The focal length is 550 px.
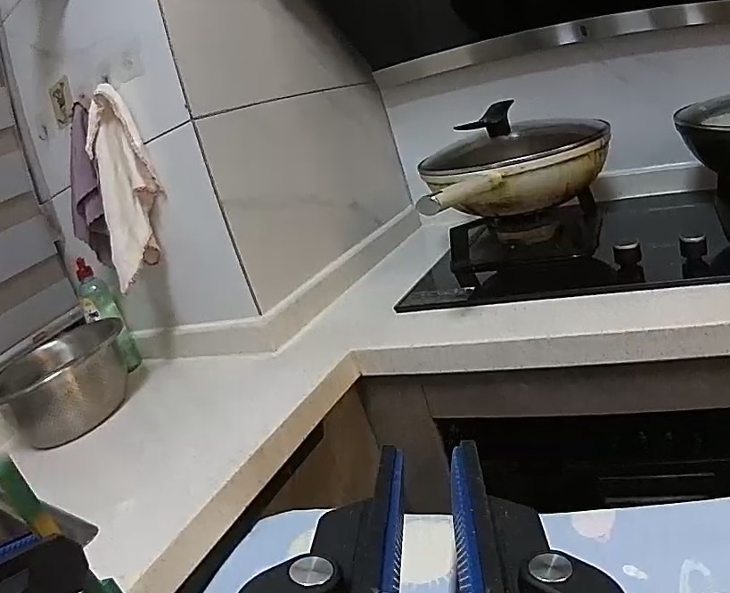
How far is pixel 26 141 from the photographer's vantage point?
3.026 feet

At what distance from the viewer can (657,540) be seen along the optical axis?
1.115 feet

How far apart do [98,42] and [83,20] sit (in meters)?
0.061

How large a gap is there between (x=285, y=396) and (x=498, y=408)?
10.53 inches

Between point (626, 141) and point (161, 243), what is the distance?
34.57 inches

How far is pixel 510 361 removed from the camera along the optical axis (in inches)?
24.77

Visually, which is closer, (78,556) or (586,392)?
(78,556)

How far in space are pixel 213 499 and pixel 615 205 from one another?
85.8 cm

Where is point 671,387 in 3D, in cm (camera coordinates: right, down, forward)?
(34.8, 10.2, 55.6)

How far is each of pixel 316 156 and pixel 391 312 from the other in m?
0.337

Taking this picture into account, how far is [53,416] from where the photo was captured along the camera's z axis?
0.718m

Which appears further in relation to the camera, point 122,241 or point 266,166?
point 266,166

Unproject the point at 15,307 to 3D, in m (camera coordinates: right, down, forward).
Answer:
(-0.663, 0.011, 0.894)

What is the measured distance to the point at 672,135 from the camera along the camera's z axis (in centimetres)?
93.1

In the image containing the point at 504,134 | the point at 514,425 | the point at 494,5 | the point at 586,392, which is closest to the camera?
the point at 586,392

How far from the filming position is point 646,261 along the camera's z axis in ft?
2.234

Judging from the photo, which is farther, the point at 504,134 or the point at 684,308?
the point at 504,134

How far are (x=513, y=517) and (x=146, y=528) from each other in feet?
1.621

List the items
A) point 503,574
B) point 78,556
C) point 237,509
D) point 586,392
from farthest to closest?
point 586,392, point 237,509, point 78,556, point 503,574

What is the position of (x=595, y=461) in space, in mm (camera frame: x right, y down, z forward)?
(296, 213, 648)

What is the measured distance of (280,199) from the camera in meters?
0.867

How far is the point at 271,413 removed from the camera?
24.77 inches

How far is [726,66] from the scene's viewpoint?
2.695ft
